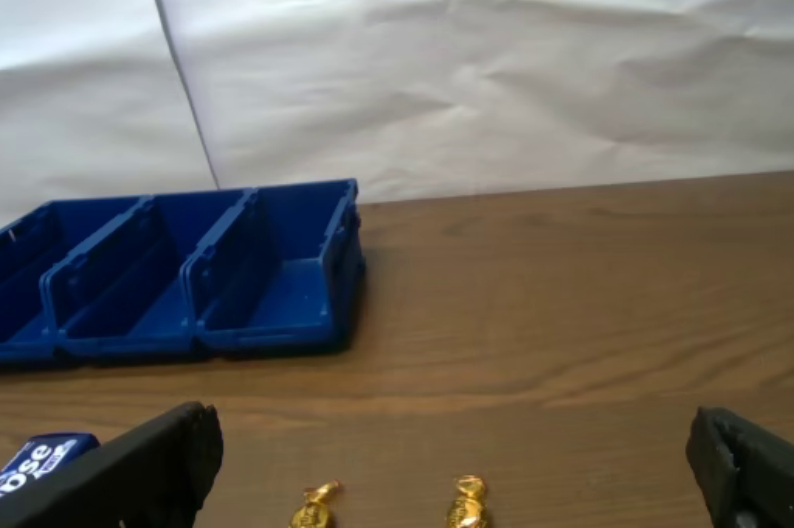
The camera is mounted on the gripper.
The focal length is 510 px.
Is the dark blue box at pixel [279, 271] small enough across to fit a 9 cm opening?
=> No.
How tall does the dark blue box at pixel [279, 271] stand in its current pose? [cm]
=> The dark blue box at pixel [279, 271] stands 8.2 cm high.
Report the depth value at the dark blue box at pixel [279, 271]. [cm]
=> The picture puts the dark blue box at pixel [279, 271] at a depth of 48.7 cm.
